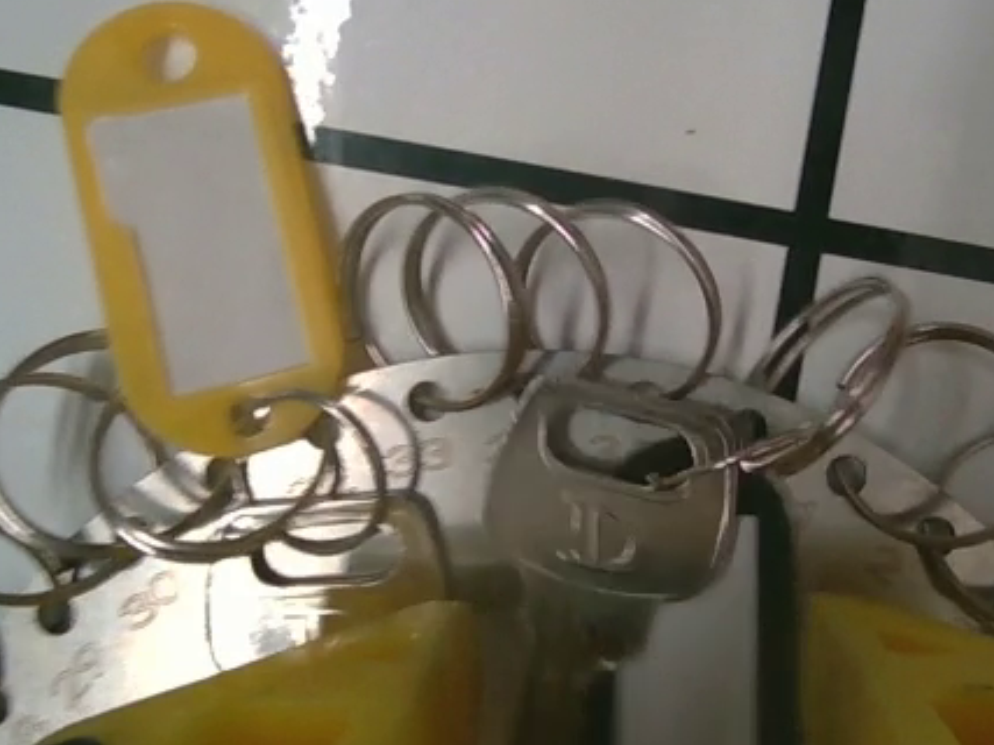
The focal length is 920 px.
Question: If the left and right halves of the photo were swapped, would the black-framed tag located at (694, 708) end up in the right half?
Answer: no

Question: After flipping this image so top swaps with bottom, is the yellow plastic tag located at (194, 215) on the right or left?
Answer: left

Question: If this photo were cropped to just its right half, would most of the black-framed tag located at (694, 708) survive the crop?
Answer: yes

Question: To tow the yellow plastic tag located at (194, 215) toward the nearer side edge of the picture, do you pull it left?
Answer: yes

